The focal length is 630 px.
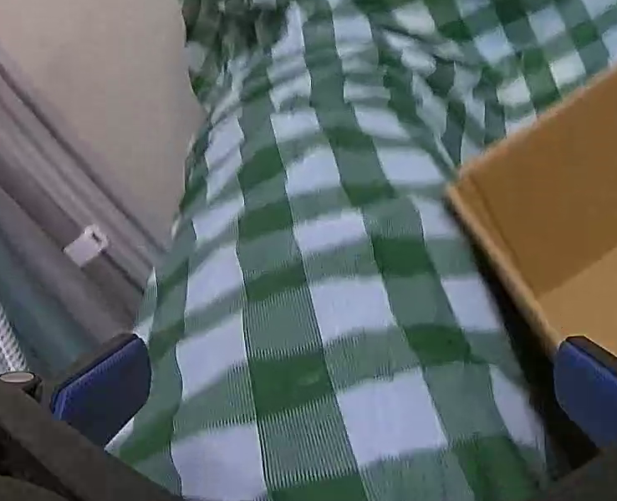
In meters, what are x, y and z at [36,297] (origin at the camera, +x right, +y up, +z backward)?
(-0.321, -0.060, -0.685)

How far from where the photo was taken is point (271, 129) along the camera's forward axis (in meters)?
0.384

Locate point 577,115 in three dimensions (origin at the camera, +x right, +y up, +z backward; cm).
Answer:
(14.1, 7.0, -30.0)

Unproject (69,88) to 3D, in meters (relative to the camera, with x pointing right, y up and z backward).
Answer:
(-0.363, 0.236, -0.867)

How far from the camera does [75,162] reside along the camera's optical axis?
87.9 cm

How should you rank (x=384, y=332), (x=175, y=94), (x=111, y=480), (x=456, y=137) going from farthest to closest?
(x=175, y=94), (x=456, y=137), (x=384, y=332), (x=111, y=480)

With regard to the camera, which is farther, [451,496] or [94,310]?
[94,310]

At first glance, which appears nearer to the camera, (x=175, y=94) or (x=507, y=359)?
(x=507, y=359)

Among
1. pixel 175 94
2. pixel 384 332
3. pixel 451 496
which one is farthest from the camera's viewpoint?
pixel 175 94

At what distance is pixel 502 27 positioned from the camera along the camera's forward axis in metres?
0.569

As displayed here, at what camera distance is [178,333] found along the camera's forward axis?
0.272 metres

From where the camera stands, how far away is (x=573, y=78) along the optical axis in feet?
1.763

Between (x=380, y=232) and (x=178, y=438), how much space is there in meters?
0.130

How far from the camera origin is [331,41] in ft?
1.689

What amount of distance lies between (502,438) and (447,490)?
32 millimetres

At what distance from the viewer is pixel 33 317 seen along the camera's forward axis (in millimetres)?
676

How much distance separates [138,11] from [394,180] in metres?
0.624

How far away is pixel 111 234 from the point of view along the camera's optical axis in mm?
871

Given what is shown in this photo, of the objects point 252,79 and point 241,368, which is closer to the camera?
point 241,368

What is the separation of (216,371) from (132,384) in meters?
0.101

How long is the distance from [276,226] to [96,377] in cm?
18.9

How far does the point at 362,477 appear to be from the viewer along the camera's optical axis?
176mm

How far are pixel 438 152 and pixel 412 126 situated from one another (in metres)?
0.030
